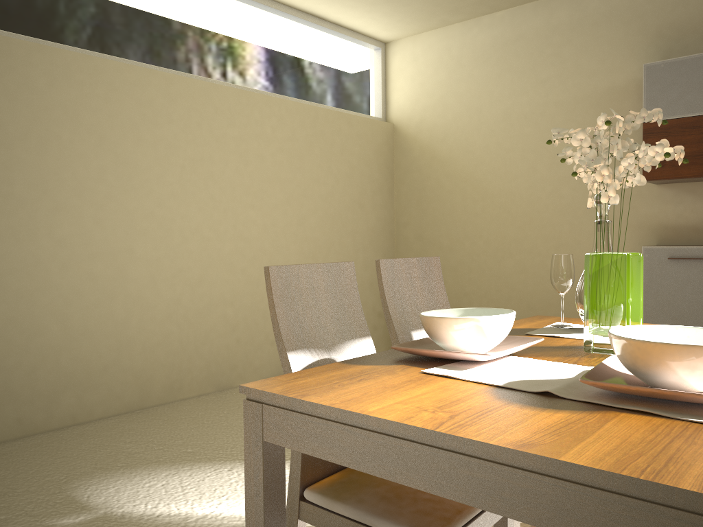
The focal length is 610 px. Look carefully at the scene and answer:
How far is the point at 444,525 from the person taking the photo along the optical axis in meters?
1.29

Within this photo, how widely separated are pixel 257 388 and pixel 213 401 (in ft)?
10.2

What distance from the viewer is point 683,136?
12.9 ft

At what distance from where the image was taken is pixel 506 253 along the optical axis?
5166 millimetres

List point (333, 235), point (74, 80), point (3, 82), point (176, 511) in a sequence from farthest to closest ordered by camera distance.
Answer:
point (333, 235) → point (74, 80) → point (3, 82) → point (176, 511)

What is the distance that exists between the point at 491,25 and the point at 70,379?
167 inches

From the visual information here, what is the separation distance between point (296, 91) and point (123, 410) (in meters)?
2.84

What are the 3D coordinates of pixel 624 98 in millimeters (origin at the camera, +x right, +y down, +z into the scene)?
(2018, -1221, 4502)

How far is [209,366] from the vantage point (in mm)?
4319

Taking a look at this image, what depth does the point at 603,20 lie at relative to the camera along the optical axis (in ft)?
15.0

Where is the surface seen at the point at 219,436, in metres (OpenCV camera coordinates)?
(-0.73, 0.96, 3.37)

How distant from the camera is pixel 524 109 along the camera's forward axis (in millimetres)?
5017

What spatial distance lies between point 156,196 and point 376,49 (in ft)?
9.55

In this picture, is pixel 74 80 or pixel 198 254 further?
pixel 198 254

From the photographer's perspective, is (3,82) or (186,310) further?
(186,310)

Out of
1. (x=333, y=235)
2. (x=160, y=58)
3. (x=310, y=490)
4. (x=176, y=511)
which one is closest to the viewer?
(x=310, y=490)

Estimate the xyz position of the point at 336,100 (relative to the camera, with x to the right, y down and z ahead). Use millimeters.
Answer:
(-132, -1459, 5447)

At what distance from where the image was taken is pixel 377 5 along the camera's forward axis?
16.3 feet

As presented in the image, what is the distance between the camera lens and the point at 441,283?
223cm

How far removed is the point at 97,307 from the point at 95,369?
379 millimetres

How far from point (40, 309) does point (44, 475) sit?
101 cm

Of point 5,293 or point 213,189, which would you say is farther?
point 213,189

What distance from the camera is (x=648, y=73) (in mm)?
4073
